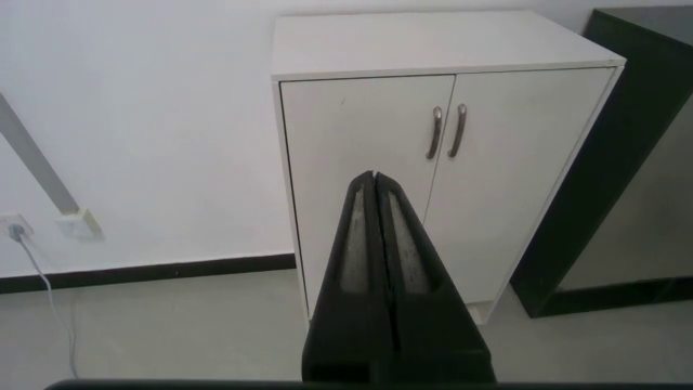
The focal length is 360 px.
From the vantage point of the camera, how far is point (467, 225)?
27.58 inches

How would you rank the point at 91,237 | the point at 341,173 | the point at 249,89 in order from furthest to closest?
1. the point at 91,237
2. the point at 249,89
3. the point at 341,173

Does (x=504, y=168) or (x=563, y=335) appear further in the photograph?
(x=563, y=335)

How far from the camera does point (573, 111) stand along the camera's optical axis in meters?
0.550

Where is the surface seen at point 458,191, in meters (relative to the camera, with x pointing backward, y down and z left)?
(-0.632, -0.013, -0.200)

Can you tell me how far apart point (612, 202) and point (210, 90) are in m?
0.852

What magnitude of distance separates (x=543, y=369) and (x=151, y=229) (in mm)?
1120

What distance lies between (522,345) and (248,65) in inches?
39.38

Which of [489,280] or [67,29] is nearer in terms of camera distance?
[67,29]

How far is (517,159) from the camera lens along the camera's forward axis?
0.602m

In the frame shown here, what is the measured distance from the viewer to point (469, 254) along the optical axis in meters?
0.769

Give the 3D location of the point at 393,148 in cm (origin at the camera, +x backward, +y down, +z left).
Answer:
(-54.4, -7.5, -7.3)

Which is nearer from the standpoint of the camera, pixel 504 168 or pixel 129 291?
pixel 504 168

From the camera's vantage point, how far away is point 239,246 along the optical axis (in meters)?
1.056

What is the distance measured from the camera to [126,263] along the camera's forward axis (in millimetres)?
1042

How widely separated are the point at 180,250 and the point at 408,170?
766 mm

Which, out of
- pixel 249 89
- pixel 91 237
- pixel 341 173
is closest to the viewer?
pixel 341 173

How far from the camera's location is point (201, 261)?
1.068m

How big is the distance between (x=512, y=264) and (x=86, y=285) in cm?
120.8

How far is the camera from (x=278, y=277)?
3.641 feet

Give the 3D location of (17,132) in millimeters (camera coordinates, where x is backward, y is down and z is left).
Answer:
(-735, -136, 682)

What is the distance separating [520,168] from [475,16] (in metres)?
0.295

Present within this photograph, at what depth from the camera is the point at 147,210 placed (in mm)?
923
